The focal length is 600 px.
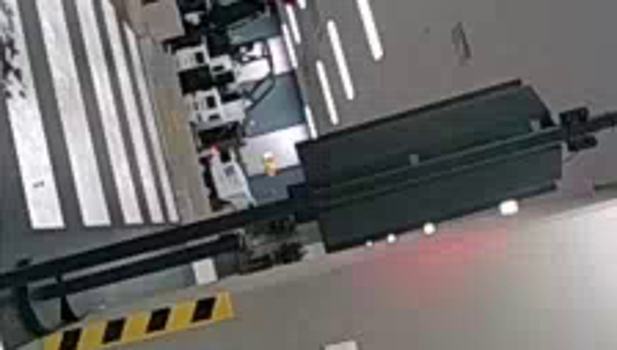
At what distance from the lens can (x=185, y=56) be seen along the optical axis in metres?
7.83

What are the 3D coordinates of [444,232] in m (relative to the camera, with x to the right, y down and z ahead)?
(0.548, 0.237, 2.599)

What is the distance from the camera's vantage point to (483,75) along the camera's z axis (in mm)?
4375

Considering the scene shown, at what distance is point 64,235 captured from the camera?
2903 mm

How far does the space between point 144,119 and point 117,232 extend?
7.533 ft

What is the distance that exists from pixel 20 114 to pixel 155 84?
15.154 ft

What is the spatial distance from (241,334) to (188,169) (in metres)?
5.35

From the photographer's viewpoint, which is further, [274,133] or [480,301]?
[274,133]

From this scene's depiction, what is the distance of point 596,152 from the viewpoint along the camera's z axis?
3258mm

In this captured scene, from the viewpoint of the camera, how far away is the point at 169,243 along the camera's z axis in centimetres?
166.1

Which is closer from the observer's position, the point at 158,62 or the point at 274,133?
the point at 158,62

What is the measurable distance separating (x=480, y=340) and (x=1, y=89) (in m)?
2.27

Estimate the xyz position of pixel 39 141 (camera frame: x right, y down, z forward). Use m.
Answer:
(-1.347, -0.164, 2.834)

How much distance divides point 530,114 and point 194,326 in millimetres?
1460

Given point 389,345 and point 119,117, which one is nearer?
point 389,345

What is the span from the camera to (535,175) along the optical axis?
1.84 m

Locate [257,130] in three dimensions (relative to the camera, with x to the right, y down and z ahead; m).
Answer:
(-0.750, -0.627, 8.468)

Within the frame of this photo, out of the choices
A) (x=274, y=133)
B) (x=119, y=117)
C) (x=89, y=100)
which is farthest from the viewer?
(x=274, y=133)

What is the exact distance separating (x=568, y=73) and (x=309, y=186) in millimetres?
2129

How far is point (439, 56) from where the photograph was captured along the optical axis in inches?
201.56

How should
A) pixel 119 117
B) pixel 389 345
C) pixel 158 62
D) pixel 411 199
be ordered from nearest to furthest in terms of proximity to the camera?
pixel 411 199
pixel 389 345
pixel 119 117
pixel 158 62

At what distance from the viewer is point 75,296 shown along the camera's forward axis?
9.259 feet

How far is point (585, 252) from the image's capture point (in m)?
2.48
